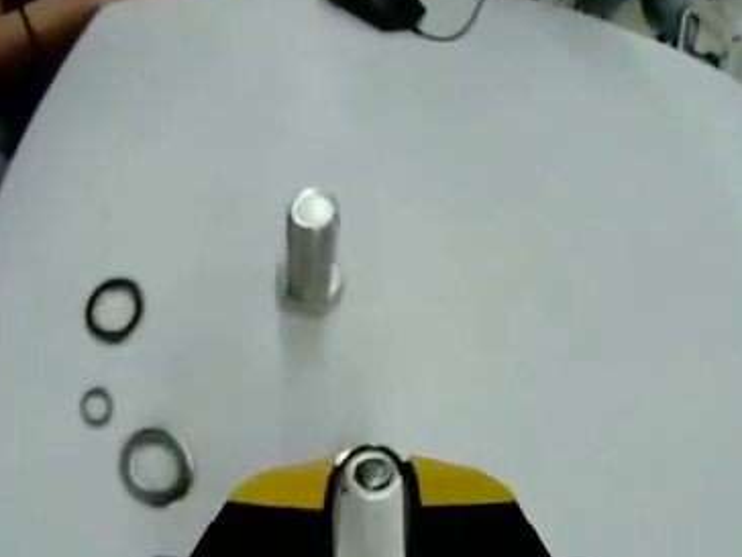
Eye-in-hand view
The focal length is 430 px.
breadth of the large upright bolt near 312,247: 0.02 meters.
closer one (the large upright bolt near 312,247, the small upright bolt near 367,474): The small upright bolt.
